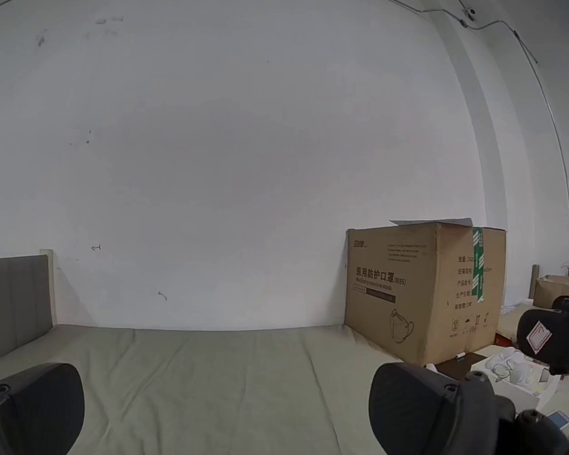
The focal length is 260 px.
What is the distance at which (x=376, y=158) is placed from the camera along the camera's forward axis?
4.736 ft

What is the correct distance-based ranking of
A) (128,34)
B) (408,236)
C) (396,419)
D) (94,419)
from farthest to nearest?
1. (128,34)
2. (408,236)
3. (94,419)
4. (396,419)

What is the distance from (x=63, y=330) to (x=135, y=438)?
83.8cm

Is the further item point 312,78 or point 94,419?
point 312,78

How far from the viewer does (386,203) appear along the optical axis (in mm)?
1444

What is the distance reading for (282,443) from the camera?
0.402m

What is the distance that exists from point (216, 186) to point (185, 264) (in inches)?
15.50

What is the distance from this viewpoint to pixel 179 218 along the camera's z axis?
1.105 meters

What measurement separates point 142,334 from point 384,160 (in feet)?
5.192

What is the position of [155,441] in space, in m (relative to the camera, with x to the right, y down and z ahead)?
(-0.229, 0.427, 0.342)

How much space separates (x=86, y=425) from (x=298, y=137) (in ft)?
4.659

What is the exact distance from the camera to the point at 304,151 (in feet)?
4.307

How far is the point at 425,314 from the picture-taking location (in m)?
0.779

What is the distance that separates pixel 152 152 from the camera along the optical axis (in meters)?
1.085

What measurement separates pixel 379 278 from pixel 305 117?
892 millimetres

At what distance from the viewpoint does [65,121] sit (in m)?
0.944

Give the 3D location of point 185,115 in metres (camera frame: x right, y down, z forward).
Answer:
(-0.465, -0.574, 1.143)

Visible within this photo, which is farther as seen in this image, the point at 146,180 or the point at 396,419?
the point at 146,180

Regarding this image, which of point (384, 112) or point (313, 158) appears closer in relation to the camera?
point (313, 158)

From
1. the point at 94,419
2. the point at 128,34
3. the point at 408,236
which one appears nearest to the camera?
the point at 94,419

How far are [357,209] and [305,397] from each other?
1016 mm

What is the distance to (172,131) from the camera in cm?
111.8

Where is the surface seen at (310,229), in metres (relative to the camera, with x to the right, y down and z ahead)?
(0.132, 0.007, 1.294)
